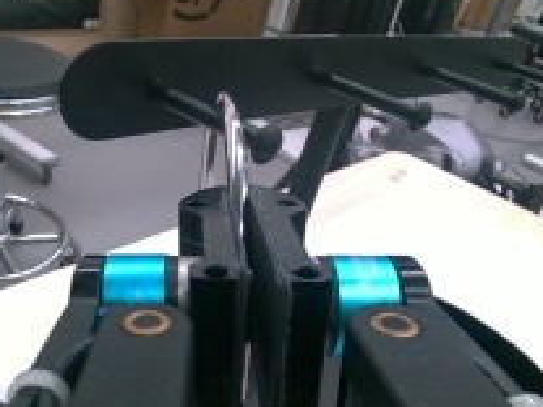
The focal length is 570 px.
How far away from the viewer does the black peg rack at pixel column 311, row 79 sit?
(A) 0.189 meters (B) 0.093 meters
(A)
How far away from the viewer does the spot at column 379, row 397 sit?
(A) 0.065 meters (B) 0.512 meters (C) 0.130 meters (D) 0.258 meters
(A)
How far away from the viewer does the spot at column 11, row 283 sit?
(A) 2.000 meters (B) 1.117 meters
(B)
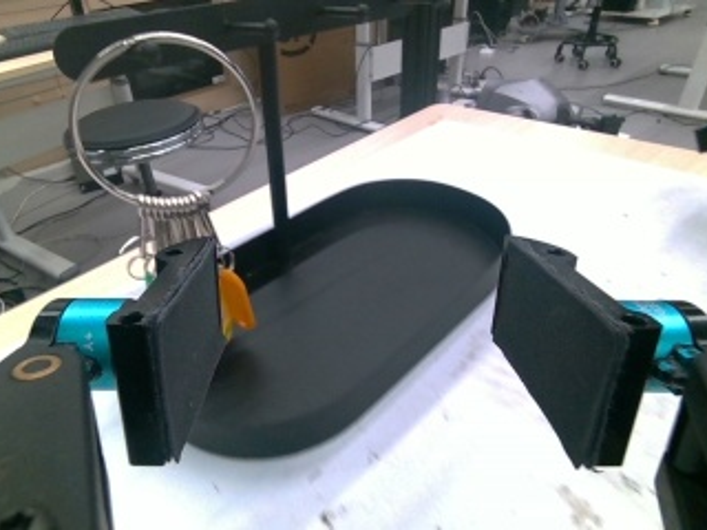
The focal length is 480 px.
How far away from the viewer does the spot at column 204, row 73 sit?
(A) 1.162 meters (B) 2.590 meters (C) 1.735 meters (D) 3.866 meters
(B)
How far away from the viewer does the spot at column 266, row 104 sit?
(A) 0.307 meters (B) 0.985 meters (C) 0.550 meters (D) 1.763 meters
(A)
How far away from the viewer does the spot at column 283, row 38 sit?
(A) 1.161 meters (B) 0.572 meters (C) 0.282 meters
(C)
